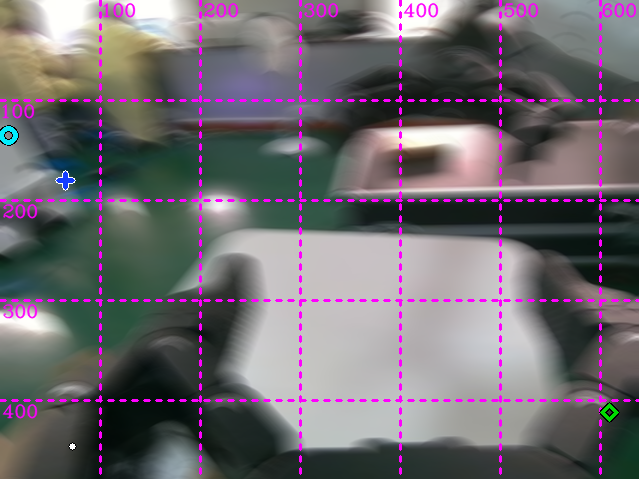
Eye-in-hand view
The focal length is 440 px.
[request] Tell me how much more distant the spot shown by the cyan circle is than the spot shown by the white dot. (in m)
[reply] 2.49 m.
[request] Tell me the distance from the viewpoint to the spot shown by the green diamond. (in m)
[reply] 0.08 m.
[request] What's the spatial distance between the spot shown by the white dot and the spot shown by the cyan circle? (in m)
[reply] 3.06 m.
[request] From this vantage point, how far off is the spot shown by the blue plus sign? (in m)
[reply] 3.44 m.
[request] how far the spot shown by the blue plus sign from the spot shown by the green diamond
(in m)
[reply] 3.92 m.
